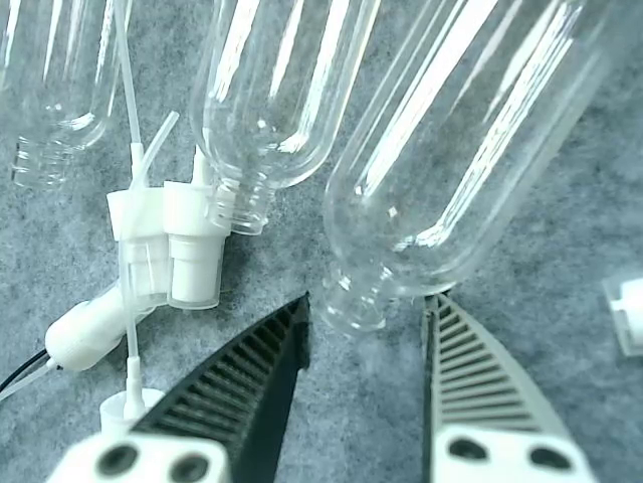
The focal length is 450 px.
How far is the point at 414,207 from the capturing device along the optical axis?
0.12 m

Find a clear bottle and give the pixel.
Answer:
(442, 151)

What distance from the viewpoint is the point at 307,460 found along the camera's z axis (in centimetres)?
13.5

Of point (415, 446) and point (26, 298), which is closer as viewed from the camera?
point (415, 446)

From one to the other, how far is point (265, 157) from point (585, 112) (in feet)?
0.27

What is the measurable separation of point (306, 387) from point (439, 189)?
6.9 centimetres

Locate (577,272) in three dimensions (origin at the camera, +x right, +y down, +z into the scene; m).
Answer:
(0.059, 0.007, 0.105)

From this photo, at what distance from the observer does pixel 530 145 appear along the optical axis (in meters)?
0.11

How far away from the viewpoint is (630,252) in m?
0.10

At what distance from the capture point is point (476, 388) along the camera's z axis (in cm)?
8.7

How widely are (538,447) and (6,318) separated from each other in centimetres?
20.6

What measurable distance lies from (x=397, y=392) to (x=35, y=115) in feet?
0.54

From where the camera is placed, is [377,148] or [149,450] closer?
[149,450]

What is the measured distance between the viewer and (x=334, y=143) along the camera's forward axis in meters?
0.13

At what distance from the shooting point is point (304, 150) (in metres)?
0.13

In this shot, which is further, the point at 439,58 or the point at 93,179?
the point at 93,179

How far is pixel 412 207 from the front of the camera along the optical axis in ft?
0.39

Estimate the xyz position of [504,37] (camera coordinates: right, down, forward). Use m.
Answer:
(0.043, -0.048, 0.108)
